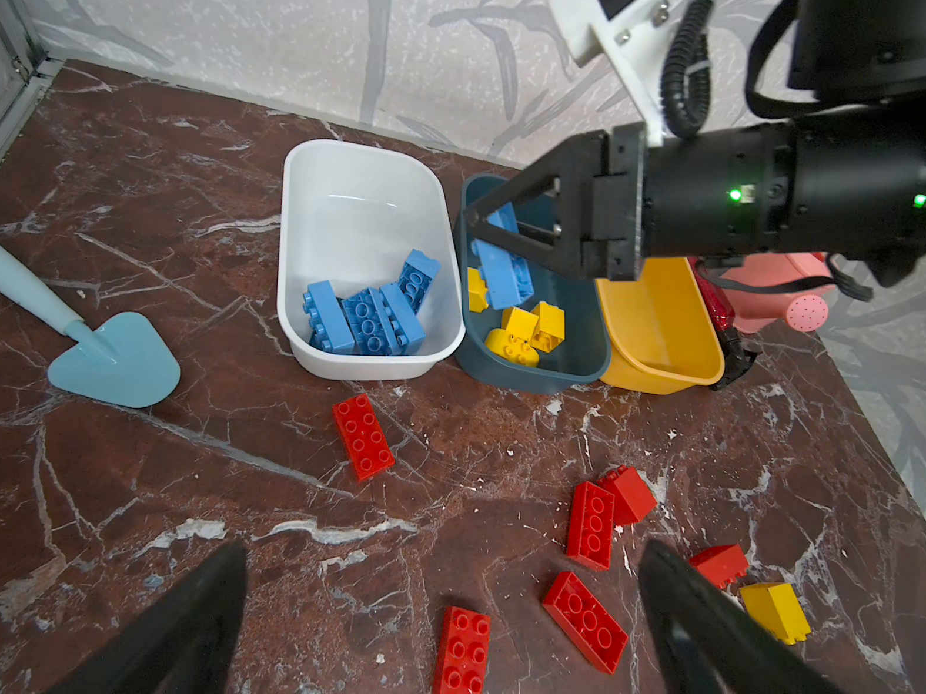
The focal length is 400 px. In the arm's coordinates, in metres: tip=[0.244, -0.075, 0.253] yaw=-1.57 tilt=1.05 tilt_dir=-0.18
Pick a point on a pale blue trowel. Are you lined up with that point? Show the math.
Pale blue trowel: pixel (121, 366)
Going straight down, the gripper lands at: (337, 594)
Gap right in the image ≈ -0.187 m
Gap up in the image ≈ 0.145 m
Image right, in the arm's axes = (cos(yaw), sin(yaw)) = (cos(-1.57), sin(-1.57)) = (0.001, -1.000)
Image up, in the arm's axes = (-sin(yaw), cos(yaw)) = (1.000, 0.001)
Move = gap right × image right + gap up × image up = -0.187 × (0.001, -1.000) + 0.145 × (1.000, 0.001) = (0.145, 0.187) m
New position = tip + move = (0.244, -0.075) + (0.145, 0.187) = (0.389, 0.112) m
Distance to move = √(0.145² + 0.187²) = 0.237 m
Lined up (within 0.02 m)? 0.237 ≥ 0.02, so no
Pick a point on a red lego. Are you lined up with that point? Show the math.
Red lego: pixel (571, 604)
Going straight down, the gripper lands at: (337, 594)
Gap right in the image ≈ 0.190 m
Gap up in the image ≈ -0.008 m
Image right, in the arm's axes = (cos(yaw), sin(yaw)) = (cos(-1.57), sin(-1.57)) = (0.001, -1.000)
Image up, in the arm's axes = (-sin(yaw), cos(yaw)) = (1.000, 0.001)
Move = gap right × image right + gap up × image up = 0.190 × (0.001, -1.000) + (-0.008) × (1.000, 0.001) = (-0.008, -0.190) m
New position = tip + move = (0.244, -0.075) + (-0.008, -0.190) = (0.236, -0.265) m
Distance to move = √((-0.008)² + (-0.190)²) = 0.190 m
Lined up (within 0.02 m)? 0.190 ≥ 0.02, so no
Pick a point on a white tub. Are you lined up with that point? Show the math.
White tub: pixel (364, 210)
Going straight down, the gripper lands at: (337, 594)
Gap right in the image ≈ -0.017 m, ignoring height (the point only appears right of the landing spot because of the viewpoint)
Gap up in the image ≈ 0.364 m
Image right, in the arm's axes = (cos(yaw), sin(yaw)) = (cos(-1.57), sin(-1.57)) = (0.001, -1.000)
Image up, in the arm's axes = (-sin(yaw), cos(yaw)) = (1.000, 0.001)
Move = gap right × image right + gap up × image up = -0.017 × (0.001, -1.000) + 0.364 × (1.000, 0.001) = (0.364, 0.017) m
New position = tip + move = (0.244, -0.075) + (0.364, 0.017) = (0.608, -0.058) m
Distance to move = √(0.364² + 0.017²) = 0.364 m
Lined up (within 0.02 m)? 0.364 ≥ 0.02, so no
